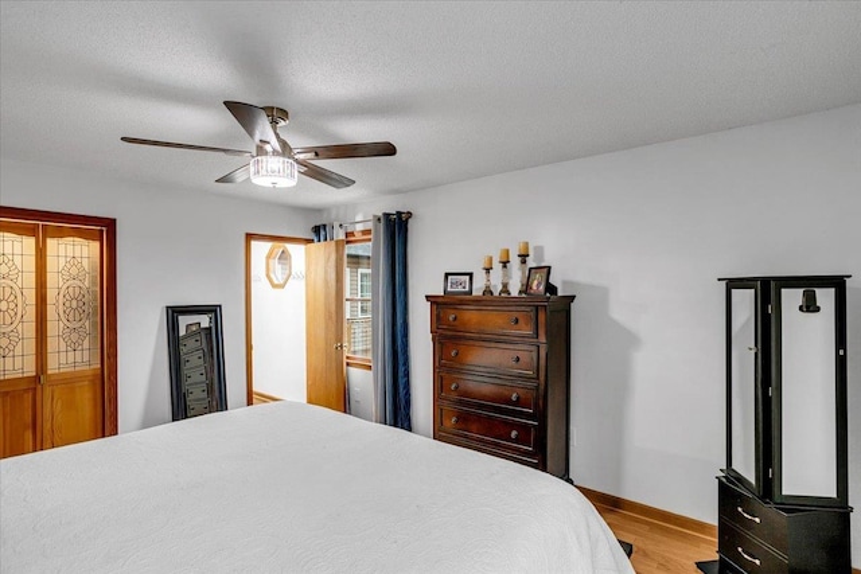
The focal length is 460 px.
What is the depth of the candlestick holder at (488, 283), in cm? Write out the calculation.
Endpoints: (488, 268), (487, 296)
Actual size ≈ 21.2 cm
Size in pixels = √((488 - 487)² + (296 - 268)²) = 28 px
Distance from the camera = focal length · actual size / size in pixels = 460 · 21.2 / 28 = 348.3 cm
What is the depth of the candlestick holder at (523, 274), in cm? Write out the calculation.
Endpoints: (523, 247), (523, 295)
Actual size ≈ 35.4 cm
Size in pixels = 295 - 247 = 48 px
Distance from the camera = focal length · actual size / size in pixels = 460 · 35.4 / 48 = 339.2 cm
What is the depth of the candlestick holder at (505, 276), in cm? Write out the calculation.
Endpoints: (505, 261), (504, 296)
Actual size ≈ 25.7 cm
Size in pixels = √((505 - 504)² + (296 - 261)²) = 35 px
Distance from the camera = focal length · actual size / size in pixels = 460 · 25.7 / 35 = 337.8 cm
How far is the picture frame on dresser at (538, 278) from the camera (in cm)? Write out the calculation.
Endpoints: (538, 266), (538, 295)
Actual size ≈ 21.0 cm
Size in pixels = 295 - 266 = 29 px
Distance from the camera = focal length · actual size / size in pixels = 460 · 21.0 / 29 = 333.1 cm
